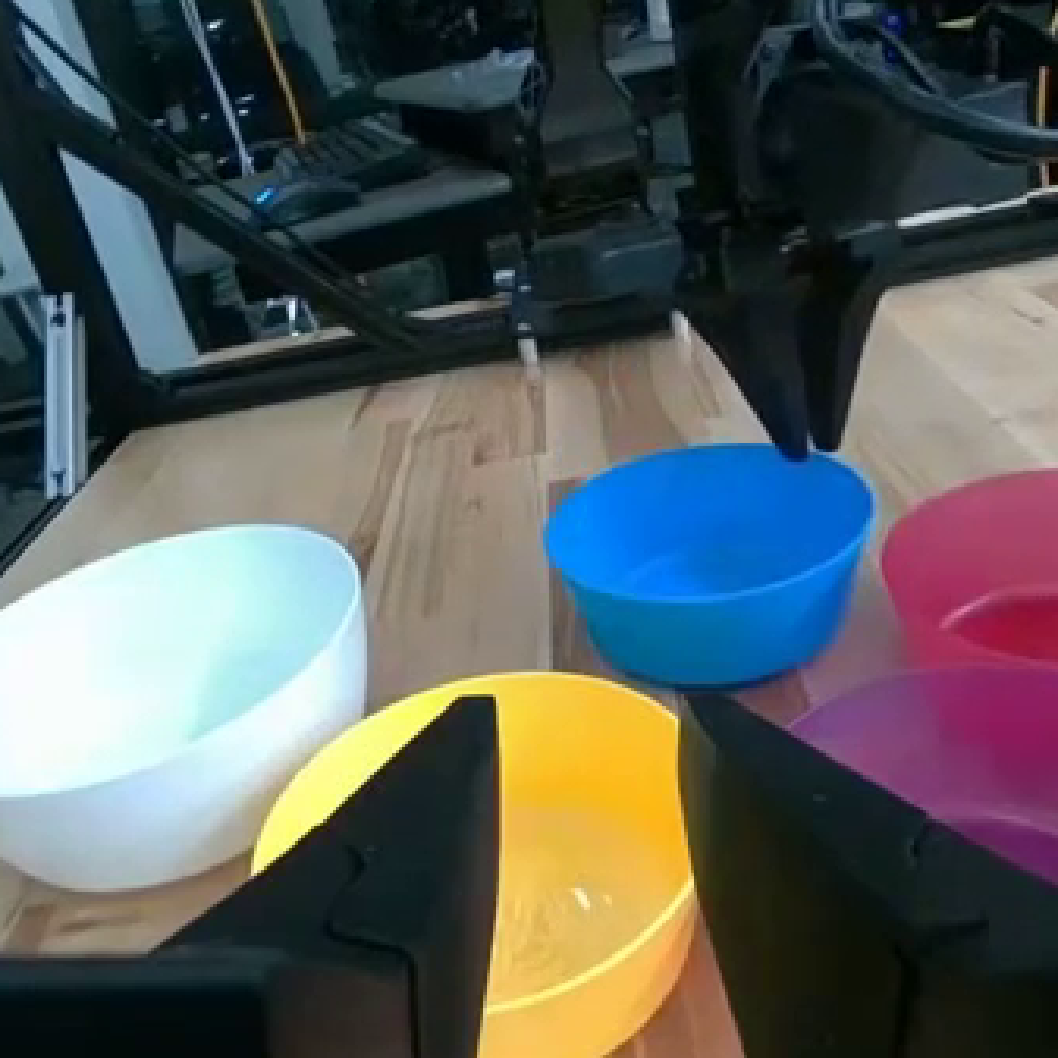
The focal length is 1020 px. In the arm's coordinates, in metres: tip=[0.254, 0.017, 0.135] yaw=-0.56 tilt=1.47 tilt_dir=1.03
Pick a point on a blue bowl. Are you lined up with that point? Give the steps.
Blue bowl: pixel (707, 541)
Where the gripper would land if lowered vertically: below the image
Error right in the image ≈ 0.050 m
Error up in the image ≈ 0.303 m
Image right, in the arm's axes = (cos(yaw), sin(yaw)) = (cos(-0.56), sin(-0.56)) = (0.847, -0.531)
Image up, in the arm's axes = (-sin(yaw), cos(yaw)) = (0.531, 0.847)
Move = error right × image right + error up × image up = 0.050 × (0.847, -0.531) + 0.303 × (0.531, 0.847) = (0.203, 0.230) m
New position = tip + move = (0.254, 0.017) + (0.203, 0.230) = (0.457, 0.247) m
Distance to move = √(0.203² + 0.230²) = 0.307 m
Lined up (within 0.02 m)? 0.307 ≥ 0.02, so no
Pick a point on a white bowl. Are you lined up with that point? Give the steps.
White bowl: pixel (120, 714)
Where the gripper would land if lowered vertically: below the image
Error right in the image ≈ -0.191 m
Error up in the image ≈ 0.239 m
Image right, in the arm's axes = (cos(yaw), sin(yaw)) = (cos(-0.56), sin(-0.56)) = (0.847, -0.531)
Image up, in the arm's axes = (-sin(yaw), cos(yaw)) = (0.531, 0.847)
Move = error right × image right + error up × image up = -0.191 × (0.847, -0.531) + 0.239 × (0.531, 0.847) = (-0.035, 0.304) m
New position = tip + move = (0.254, 0.017) + (-0.035, 0.304) = (0.219, 0.321) m
Distance to move = √((-0.035)² + 0.304²) = 0.306 m
Lined up (within 0.02 m)? 0.306 ≥ 0.02, so no
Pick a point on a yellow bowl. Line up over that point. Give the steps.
Yellow bowl: pixel (594, 915)
Where the gripper would land if lowered vertically: below the image
Error right in the image ≈ -0.016 m
Error up in the image ≈ 0.114 m
Image right, in the arm's axes = (cos(yaw), sin(yaw)) = (cos(-0.56), sin(-0.56)) = (0.847, -0.531)
Image up, in the arm's axes = (-sin(yaw), cos(yaw)) = (0.531, 0.847)
Move = error right × image right + error up × image up = -0.016 × (0.847, -0.531) + 0.114 × (0.531, 0.847) = (0.047, 0.105) m
New position = tip + move = (0.254, 0.017) + (0.047, 0.105) = (0.301, 0.122) m
Distance to move = √(0.047² + 0.105²) = 0.115 m
Lined up already (within 0.02 m)? 0.115 ≥ 0.02, so no
